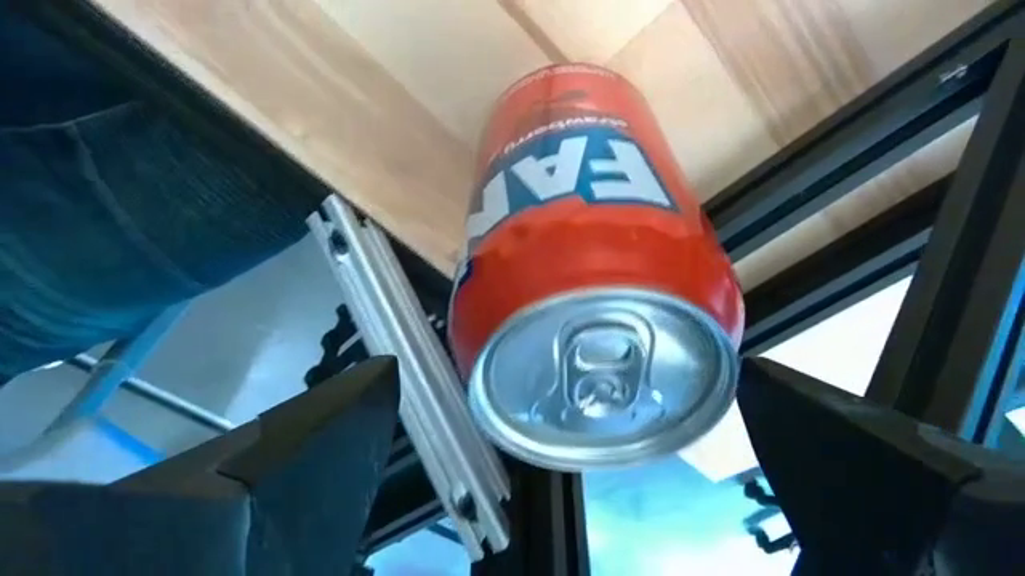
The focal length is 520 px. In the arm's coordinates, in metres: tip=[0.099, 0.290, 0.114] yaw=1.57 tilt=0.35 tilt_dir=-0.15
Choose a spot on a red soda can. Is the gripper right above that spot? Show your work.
Red soda can: at (593, 322)
Where the gripper would land: (569, 369)
Offset right in the image ≈ 0.004 m
Offset up in the image ≈ 0.011 m
Image right, in the arm's axes = (cos(yaw), sin(yaw)) = (cos(1.57), sin(1.57)) = (0.001, 1.000)
Image up, in the arm's axes = (-sin(yaw), cos(yaw)) = (-1.000, 0.001)
Move = offset right · image right + offset up · image up = 0.004 · (0.001, 1.000) + 0.011 · (-1.000, 0.001) = (-0.011, 0.004) m
New position = tip + move = (0.099, 0.290) + (-0.011, 0.004) = (0.088, 0.294) m
Distance to move = √((-0.011)² + 0.004²) = 0.012 m
Lined up (within 0.02 m)? 0.012 < 0.02, so yes
